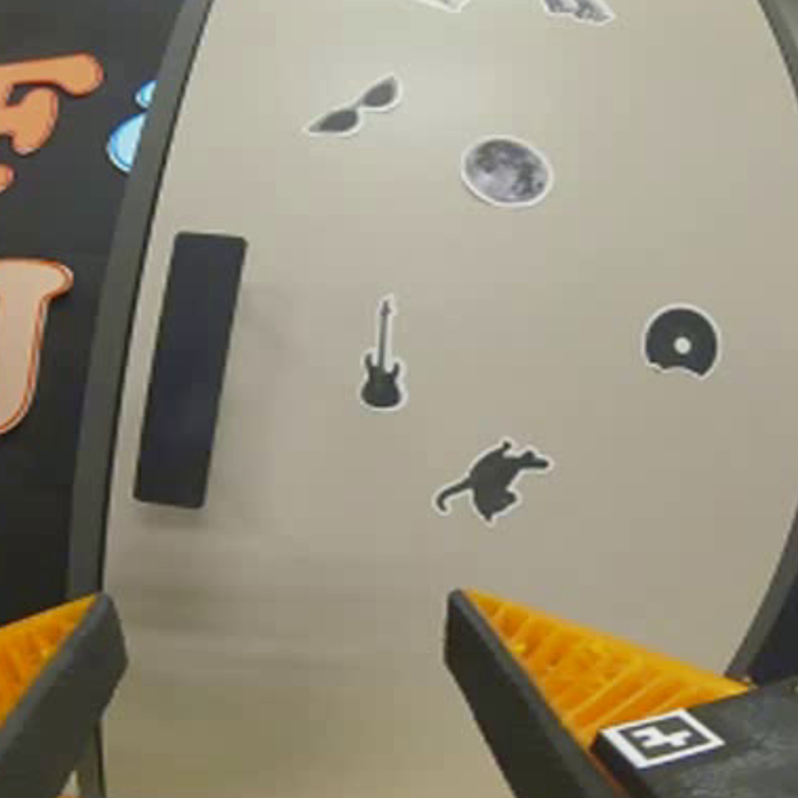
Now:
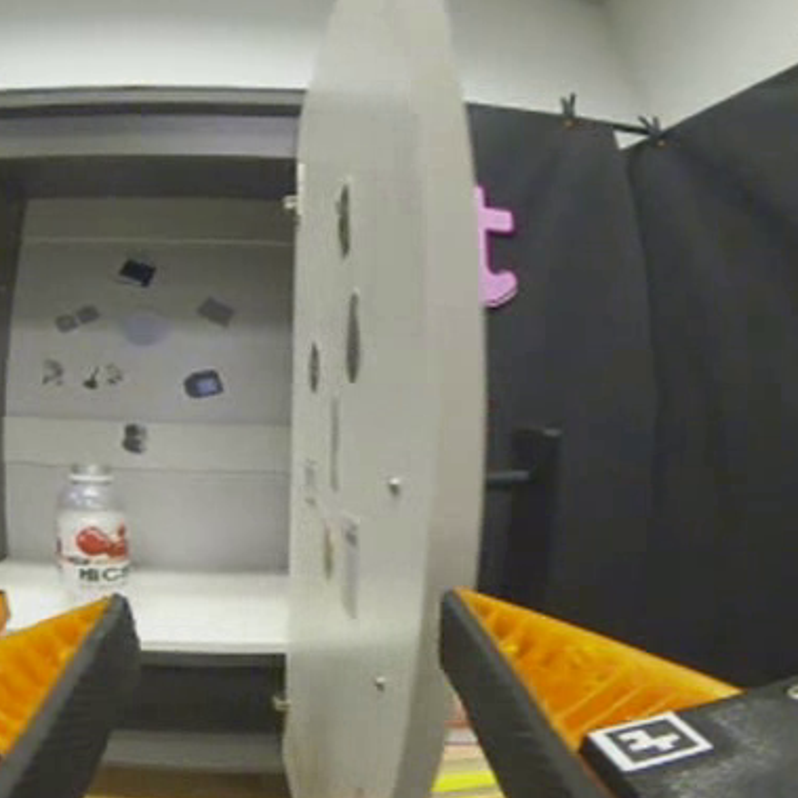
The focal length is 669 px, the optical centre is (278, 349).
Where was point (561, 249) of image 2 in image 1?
hidden
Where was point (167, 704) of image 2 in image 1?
hidden
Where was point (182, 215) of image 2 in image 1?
hidden
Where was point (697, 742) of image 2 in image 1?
on the gripper
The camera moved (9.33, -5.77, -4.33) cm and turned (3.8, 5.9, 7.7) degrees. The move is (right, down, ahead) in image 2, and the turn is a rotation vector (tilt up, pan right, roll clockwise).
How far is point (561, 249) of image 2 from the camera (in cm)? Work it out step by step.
Match in image 1: hidden, so can't triangulate
Depth ~ 100.1 cm
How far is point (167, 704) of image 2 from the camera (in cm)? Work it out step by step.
Match in image 1: hidden, so can't triangulate
Depth ~ 78.4 cm
